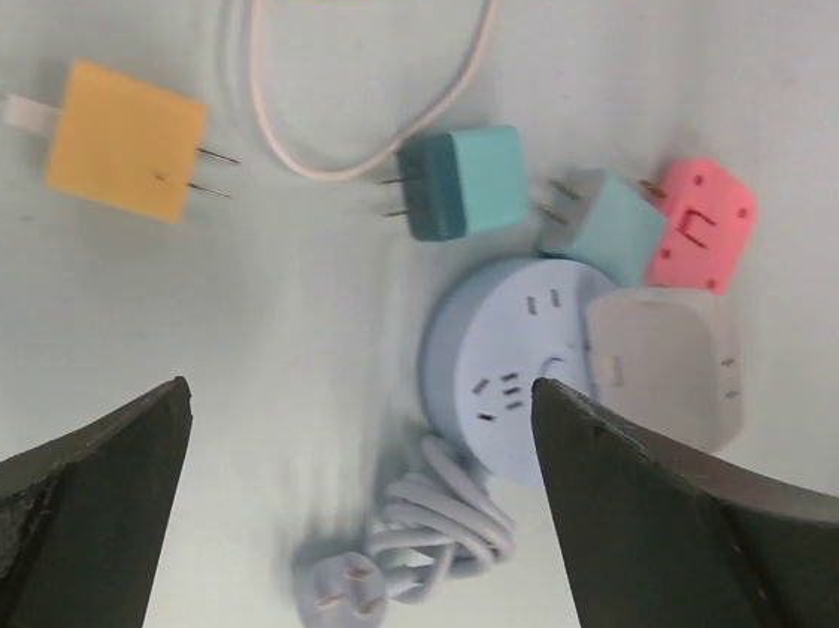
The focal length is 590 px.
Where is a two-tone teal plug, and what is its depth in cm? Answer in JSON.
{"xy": [462, 178], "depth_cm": 22.6}
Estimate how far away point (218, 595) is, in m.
0.244
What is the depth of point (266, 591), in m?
0.251
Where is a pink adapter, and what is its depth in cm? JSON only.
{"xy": [708, 206], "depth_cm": 28.9}
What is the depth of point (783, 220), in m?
0.331
